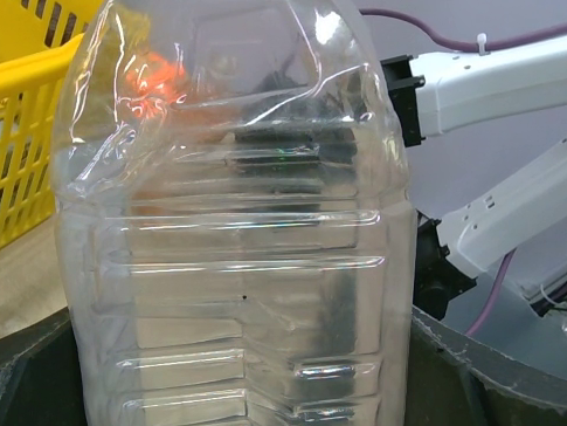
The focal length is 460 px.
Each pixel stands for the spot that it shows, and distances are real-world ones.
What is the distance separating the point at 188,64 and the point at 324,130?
0.099ft

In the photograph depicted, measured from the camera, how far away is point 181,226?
0.089 meters

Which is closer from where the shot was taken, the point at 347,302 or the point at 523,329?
the point at 347,302

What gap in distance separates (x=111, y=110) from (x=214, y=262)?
1.45 inches

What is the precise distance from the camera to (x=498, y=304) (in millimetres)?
751

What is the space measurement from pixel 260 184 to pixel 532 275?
2.764 ft

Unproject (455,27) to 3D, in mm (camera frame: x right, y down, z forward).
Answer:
(247, -267, 663)

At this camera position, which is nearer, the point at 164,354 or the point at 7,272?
the point at 164,354

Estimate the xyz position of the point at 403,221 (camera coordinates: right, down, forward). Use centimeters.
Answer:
(2.5, 0.2, 9.6)

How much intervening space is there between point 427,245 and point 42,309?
39.9 centimetres

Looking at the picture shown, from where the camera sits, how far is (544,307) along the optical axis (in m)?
0.782

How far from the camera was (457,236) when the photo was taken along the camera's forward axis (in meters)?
0.490

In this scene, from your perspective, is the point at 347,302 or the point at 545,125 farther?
the point at 545,125

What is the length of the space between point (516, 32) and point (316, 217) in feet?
2.221

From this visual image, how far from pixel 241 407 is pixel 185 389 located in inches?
0.49

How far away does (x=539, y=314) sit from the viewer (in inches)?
30.86

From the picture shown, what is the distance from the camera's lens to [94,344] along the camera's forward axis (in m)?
0.094

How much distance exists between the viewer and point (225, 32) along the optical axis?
0.093m

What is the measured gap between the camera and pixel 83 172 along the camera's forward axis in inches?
3.50

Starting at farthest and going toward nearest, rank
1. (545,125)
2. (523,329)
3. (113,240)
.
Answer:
(523,329) > (545,125) > (113,240)

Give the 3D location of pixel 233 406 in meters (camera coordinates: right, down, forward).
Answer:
(-0.011, 0.041, 0.095)

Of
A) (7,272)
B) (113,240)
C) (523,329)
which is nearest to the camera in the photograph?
(113,240)

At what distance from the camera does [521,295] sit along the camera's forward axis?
80.0 centimetres
